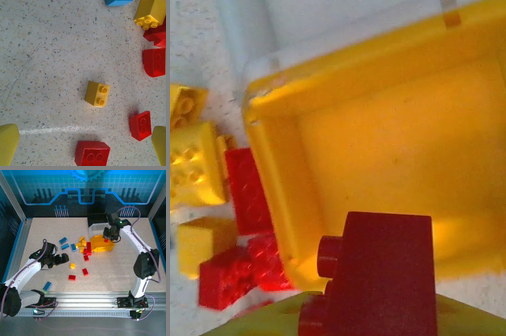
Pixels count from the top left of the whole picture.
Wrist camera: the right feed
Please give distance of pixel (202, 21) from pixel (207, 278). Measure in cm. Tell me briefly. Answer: Straight-line distance, pixel (202, 21) to pixel (207, 278): 19.6 centimetres.
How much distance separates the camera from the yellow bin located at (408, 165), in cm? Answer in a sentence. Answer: The z-distance from the camera to the yellow bin located at (408, 165) is 24.3 centimetres.
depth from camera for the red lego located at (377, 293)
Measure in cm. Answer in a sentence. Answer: The photo places the red lego located at (377, 293) at a depth of 6.8 centimetres.
